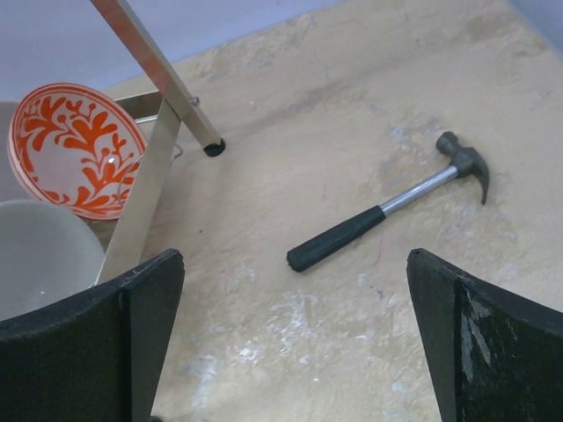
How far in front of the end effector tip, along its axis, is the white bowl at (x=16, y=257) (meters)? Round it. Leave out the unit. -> 0.05
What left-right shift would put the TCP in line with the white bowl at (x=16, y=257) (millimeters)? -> left by 180
